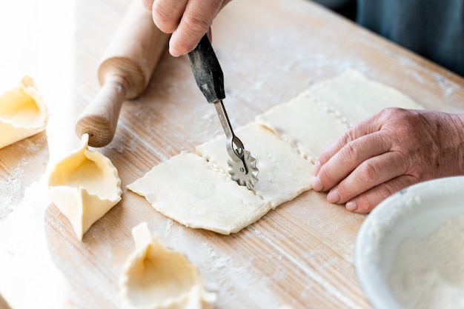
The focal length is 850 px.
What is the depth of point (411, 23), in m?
1.064
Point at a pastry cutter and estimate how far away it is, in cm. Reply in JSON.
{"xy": [216, 96], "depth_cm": 79.9}
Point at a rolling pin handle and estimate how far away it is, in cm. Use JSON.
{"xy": [103, 113], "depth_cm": 84.6}
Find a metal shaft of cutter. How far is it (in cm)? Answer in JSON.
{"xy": [230, 136], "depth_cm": 82.2}
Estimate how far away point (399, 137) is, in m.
0.817
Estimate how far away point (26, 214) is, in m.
0.791
